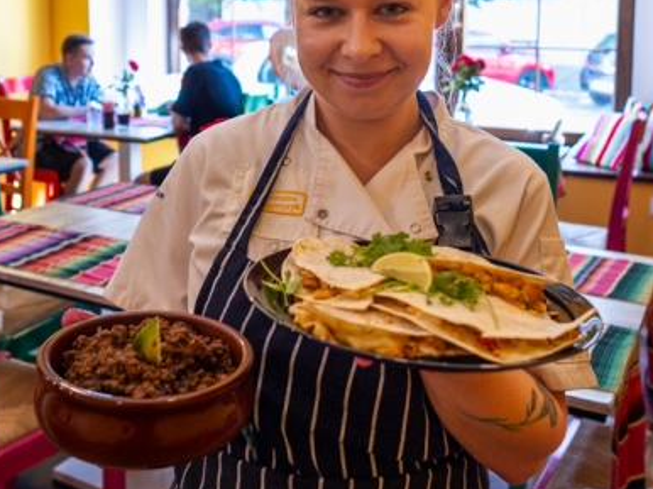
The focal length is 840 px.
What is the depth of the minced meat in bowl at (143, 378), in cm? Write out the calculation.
Edge pixels: (61, 375), (232, 351)
Real size ≈ 17.6 cm
Apparent size = √((232 - 61)² + (375 - 351)²) = 173 px
Depth = focal length · real size / apparent size = 840 · 17.6 / 173 = 85.5 cm
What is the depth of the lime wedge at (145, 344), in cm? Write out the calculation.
Edge pixels: (153, 317), (157, 365)
Real size ≈ 4.9 cm
Apparent size = √((157 - 153)² + (365 - 317)²) = 48 px
Depth = focal length · real size / apparent size = 840 · 4.9 / 48 = 85.8 cm
